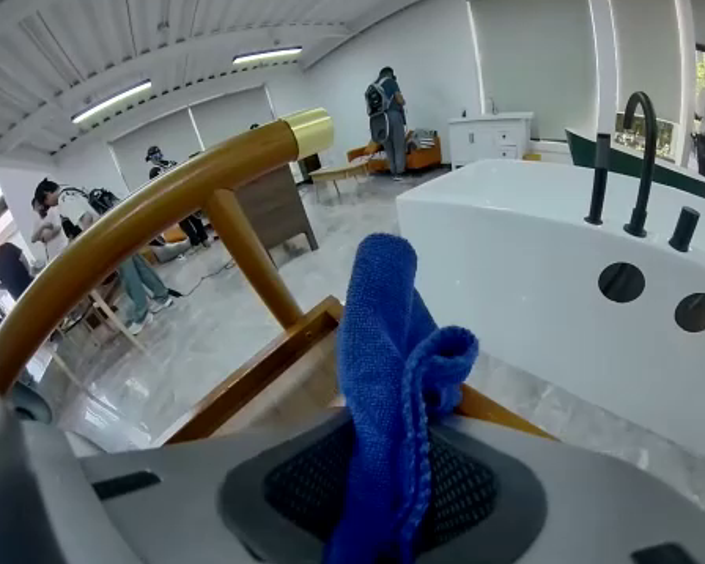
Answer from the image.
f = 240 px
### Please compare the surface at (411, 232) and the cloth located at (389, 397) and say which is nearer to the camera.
The closer one is the cloth located at (389, 397).

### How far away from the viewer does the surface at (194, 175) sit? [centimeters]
Roughly 11 centimeters.

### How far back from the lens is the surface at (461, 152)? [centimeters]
The surface at (461, 152) sits about 280 centimeters away.

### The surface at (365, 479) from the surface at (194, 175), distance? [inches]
Estimated: 7 inches.

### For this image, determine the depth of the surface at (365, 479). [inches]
Maybe 3 inches.

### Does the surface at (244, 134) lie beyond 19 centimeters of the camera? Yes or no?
no

